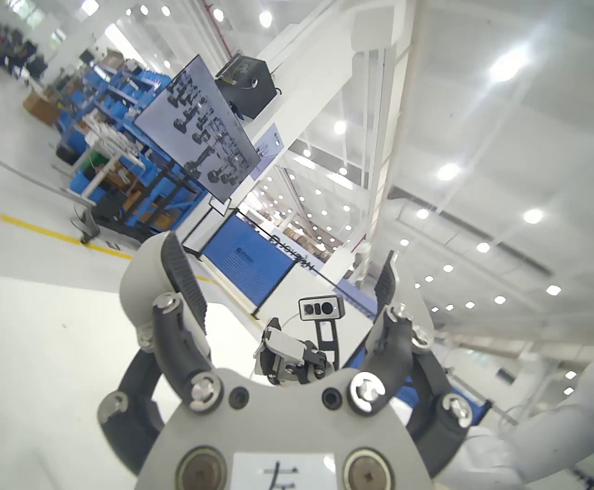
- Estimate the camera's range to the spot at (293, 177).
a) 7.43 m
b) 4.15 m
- a)
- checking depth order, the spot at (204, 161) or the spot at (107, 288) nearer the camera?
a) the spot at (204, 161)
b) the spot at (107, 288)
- b)
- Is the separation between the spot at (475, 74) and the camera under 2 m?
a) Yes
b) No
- b)
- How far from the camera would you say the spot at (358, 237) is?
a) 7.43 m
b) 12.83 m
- a)
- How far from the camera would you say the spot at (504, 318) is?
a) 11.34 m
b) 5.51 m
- b)
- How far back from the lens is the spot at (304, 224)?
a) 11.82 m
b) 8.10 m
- b)
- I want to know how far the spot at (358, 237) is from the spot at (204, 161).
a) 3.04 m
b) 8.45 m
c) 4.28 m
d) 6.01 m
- d)
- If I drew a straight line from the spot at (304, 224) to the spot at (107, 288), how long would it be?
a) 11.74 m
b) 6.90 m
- b)
